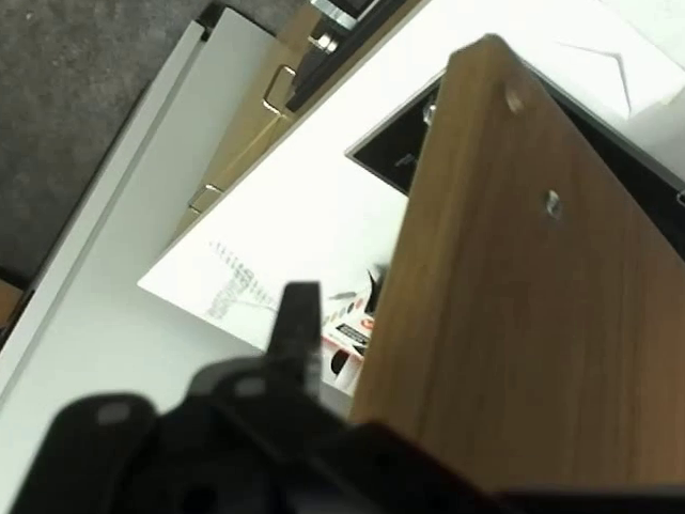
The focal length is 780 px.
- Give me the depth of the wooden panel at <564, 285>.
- ~21 cm
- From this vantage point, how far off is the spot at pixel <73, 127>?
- ~316 cm
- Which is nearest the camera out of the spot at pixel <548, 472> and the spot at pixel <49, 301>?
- The spot at pixel <548, 472>
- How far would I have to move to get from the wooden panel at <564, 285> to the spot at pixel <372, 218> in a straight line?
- ~102 cm
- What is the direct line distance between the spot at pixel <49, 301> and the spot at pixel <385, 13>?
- ~97 cm
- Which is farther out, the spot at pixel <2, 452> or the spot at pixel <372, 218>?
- The spot at pixel <2, 452>
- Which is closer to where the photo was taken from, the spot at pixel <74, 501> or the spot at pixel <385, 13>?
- The spot at pixel <74, 501>
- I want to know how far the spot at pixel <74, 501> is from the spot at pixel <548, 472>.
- ~12 cm
